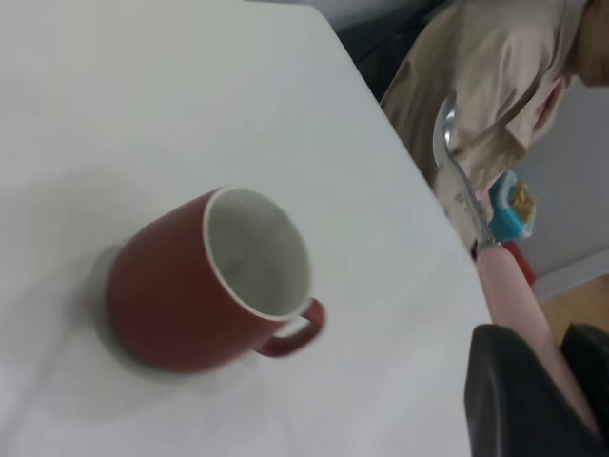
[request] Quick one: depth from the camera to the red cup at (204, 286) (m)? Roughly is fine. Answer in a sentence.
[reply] The red cup at (204, 286) sits 0.26 meters from the camera.
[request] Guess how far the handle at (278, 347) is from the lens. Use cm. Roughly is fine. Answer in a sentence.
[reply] The depth of the handle at (278, 347) is 36 centimeters.
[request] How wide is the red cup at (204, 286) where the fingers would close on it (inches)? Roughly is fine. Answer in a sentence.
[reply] Edge to edge, the red cup at (204, 286) spans 4 inches.
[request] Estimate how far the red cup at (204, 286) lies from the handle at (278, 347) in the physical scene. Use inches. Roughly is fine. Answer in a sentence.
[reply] As the crow flies, the handle at (278, 347) to the red cup at (204, 286) is 4 inches.
